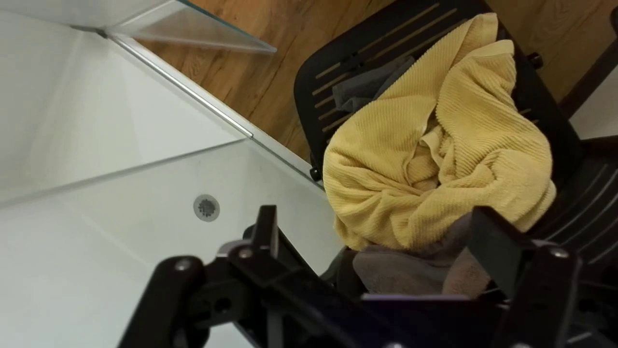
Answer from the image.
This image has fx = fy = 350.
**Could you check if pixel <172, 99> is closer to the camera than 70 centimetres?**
no

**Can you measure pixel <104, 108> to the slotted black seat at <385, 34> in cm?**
I'd say 114.3 centimetres.

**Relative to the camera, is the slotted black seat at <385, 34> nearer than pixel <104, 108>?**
yes

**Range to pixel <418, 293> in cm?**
Roughly 47.6 centimetres.

